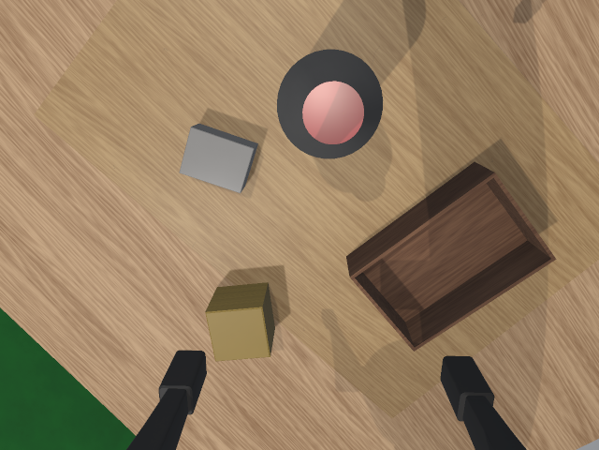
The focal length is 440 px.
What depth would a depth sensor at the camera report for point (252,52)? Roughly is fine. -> About 0.39 metres.
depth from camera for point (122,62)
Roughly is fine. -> About 0.39 metres.
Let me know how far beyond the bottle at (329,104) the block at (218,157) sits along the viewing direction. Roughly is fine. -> About 0.17 metres.
